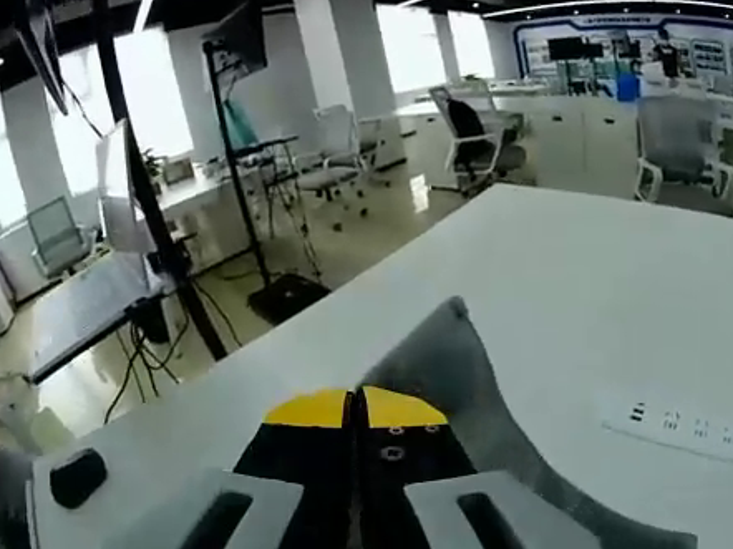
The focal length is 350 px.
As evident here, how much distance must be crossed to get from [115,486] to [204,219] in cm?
271.4

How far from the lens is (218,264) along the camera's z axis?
2.786 meters

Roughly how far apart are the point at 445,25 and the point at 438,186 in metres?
3.794

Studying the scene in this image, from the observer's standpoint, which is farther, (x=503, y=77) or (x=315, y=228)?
(x=503, y=77)

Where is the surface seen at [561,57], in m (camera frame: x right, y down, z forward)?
(3.097, -3.218, 4.042)

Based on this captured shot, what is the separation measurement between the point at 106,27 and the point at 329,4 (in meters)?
3.882

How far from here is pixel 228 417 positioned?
0.381m

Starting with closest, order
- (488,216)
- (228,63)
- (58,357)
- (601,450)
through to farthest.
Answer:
(601,450), (58,357), (488,216), (228,63)

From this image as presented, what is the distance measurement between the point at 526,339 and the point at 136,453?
1.658 feet

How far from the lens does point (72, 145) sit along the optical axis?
9.263 ft

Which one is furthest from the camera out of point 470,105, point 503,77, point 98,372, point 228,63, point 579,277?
point 503,77

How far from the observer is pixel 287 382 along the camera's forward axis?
423 mm

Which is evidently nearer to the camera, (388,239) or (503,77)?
(388,239)

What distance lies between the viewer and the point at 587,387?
31.2 centimetres

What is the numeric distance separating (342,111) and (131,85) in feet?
8.921

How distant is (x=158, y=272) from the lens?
0.546 meters

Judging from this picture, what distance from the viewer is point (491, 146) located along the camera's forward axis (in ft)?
7.104

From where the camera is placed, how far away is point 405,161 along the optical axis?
13.765 feet

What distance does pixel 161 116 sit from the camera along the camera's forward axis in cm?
345.4

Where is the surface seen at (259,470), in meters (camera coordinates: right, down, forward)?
(-0.024, 0.046, 0.070)

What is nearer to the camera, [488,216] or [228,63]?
[488,216]

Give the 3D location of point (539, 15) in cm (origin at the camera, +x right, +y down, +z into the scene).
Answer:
(332.0, -459.9, 456.9)

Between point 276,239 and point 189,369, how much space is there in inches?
61.11
